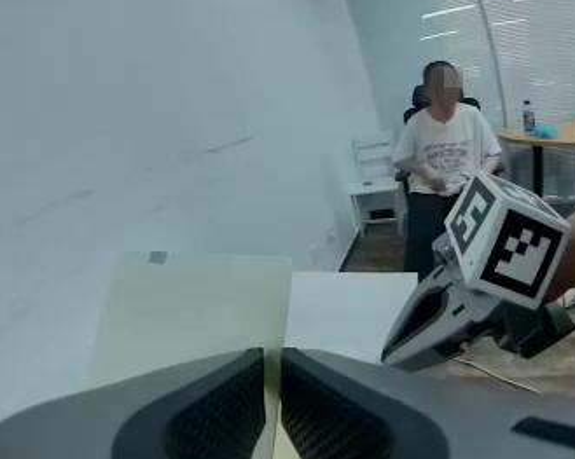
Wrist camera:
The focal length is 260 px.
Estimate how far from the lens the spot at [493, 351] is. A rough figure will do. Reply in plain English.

It's roughly 929 millimetres from the lens.

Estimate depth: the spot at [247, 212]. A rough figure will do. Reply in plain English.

I'd say 977 millimetres.

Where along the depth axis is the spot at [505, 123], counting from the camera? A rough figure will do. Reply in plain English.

That's 1711 millimetres.

